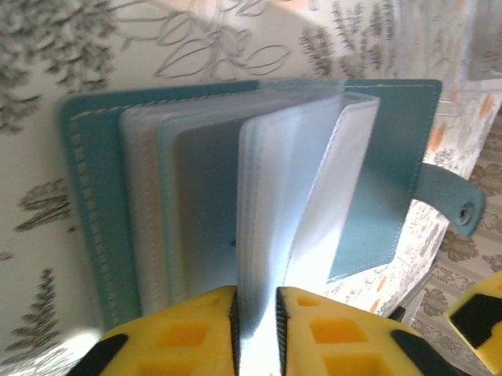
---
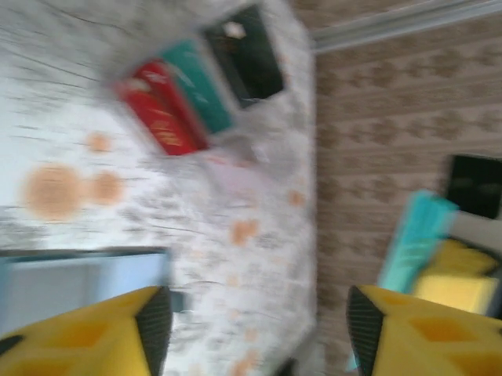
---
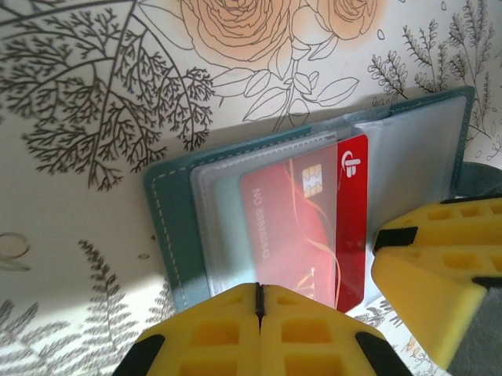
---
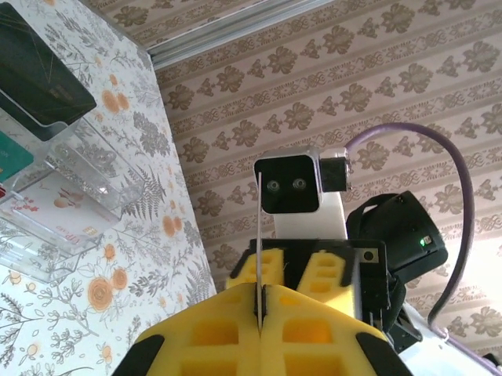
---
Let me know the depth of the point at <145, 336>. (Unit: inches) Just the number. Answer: 2.5
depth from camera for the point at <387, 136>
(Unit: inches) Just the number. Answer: 26.5
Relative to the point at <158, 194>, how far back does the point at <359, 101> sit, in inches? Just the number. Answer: 4.9
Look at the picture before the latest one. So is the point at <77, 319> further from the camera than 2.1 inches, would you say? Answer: Yes
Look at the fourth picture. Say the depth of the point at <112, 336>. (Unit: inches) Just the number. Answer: 14.3
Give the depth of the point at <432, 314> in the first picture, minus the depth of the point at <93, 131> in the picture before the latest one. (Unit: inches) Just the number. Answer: 22.7
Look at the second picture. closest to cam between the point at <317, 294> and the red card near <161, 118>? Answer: red card near <161, 118>
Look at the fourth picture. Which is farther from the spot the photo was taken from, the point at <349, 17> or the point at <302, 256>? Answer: point at <349, 17>
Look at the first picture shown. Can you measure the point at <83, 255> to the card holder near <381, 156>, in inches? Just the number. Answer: 4.8
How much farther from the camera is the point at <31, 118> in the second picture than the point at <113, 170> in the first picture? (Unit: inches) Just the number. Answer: 5.4
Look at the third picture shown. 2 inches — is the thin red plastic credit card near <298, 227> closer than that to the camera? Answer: No
